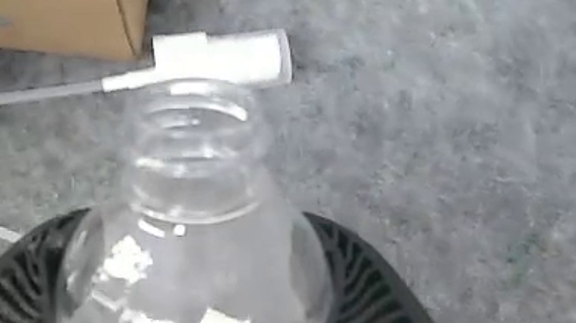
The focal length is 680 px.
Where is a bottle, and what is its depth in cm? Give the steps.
Location: (194, 283)
Opposite edges: (61, 281), (328, 281)
Apparent size = 328 - 61 = 267 px
Real size ≈ 4.4 cm
Distance from the camera = focal length × real size / apparent size = 680 × 4.4 / 267 = 11.2 cm
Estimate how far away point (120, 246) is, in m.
0.11
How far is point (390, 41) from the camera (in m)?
0.23
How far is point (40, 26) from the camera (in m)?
0.20
